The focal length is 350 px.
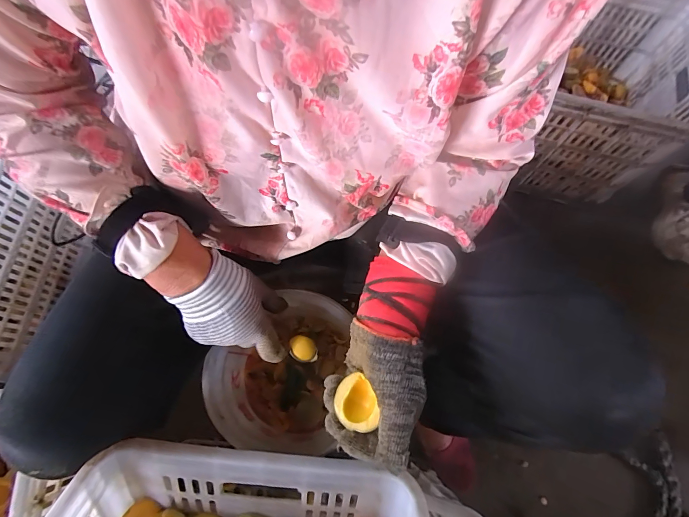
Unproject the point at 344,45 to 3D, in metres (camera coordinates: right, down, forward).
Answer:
(0.000, -0.123, 0.200)

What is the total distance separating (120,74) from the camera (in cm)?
19.9

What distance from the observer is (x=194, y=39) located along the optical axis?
0.189m

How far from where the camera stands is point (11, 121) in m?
0.265

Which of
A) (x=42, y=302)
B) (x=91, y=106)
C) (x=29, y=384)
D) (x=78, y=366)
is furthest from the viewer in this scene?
(x=42, y=302)

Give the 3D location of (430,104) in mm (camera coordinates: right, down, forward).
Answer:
(58, -103, 232)

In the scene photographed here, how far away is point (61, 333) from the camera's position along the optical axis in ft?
1.273

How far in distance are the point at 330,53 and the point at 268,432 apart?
2.030ft

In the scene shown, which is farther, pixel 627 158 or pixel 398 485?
pixel 627 158

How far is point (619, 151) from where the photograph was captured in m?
0.670

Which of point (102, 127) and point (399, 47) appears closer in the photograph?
point (399, 47)

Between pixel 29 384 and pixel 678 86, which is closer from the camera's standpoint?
pixel 29 384

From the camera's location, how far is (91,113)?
0.293m

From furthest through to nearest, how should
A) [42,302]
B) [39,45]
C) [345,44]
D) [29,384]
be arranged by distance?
[42,302], [29,384], [39,45], [345,44]

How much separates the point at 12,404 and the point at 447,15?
509 millimetres

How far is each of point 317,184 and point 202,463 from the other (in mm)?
321

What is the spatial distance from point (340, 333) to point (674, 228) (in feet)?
2.597

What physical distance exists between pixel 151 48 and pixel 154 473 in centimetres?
41.4

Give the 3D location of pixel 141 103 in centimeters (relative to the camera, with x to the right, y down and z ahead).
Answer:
(-12.7, -9.7, 21.6)

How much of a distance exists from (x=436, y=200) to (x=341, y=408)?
8.34 inches

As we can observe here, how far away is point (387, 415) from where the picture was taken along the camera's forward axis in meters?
0.287

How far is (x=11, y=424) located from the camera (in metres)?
0.351

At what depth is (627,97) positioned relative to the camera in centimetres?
82.2
